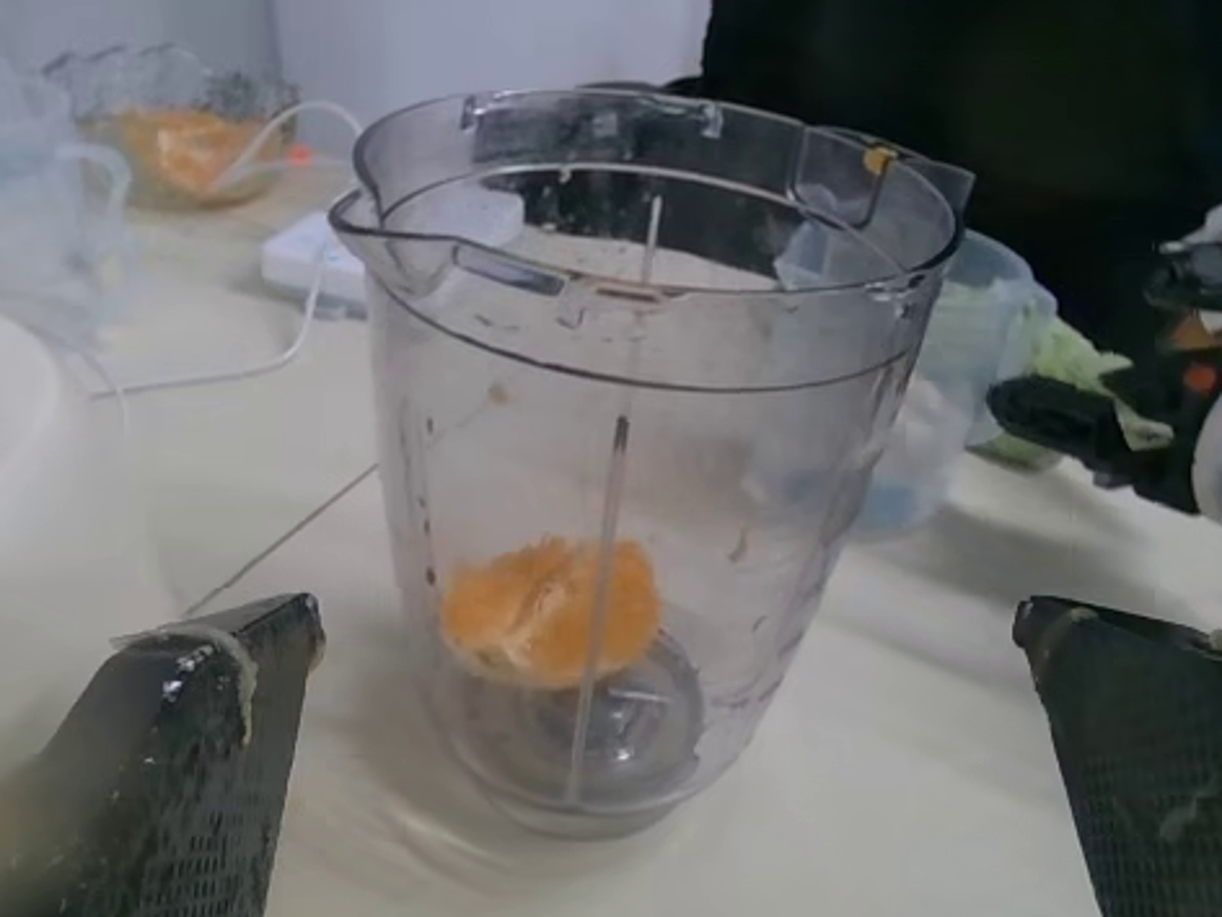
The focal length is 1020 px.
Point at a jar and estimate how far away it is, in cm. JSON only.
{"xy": [640, 444], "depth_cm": 18.8}
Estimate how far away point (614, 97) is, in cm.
26.2
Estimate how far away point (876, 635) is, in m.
0.371
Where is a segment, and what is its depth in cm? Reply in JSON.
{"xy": [552, 610], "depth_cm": 22.2}
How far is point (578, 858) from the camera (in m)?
0.285
